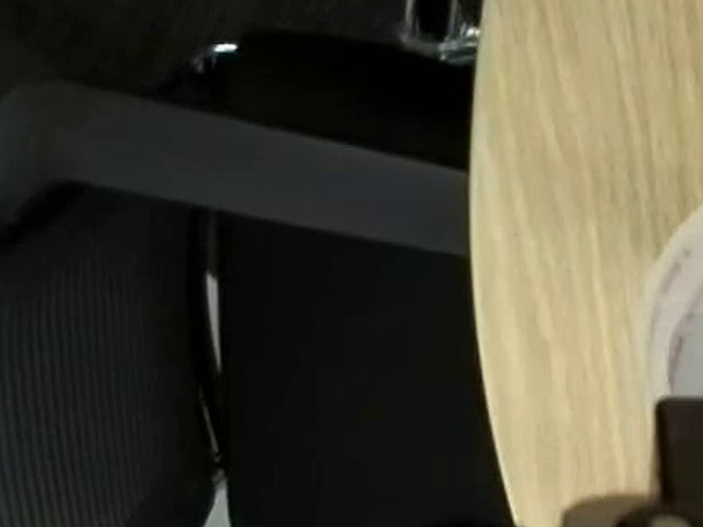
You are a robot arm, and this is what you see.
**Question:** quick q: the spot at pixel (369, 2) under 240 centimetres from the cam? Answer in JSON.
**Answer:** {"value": true}

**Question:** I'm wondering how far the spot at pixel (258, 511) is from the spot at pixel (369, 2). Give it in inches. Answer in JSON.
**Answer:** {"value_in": 20.3}

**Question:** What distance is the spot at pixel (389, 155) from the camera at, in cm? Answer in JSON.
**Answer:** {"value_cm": 46.7}

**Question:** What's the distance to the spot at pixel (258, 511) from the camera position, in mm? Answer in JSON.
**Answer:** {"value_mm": 891}

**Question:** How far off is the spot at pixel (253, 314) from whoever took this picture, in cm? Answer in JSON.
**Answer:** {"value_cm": 77.7}

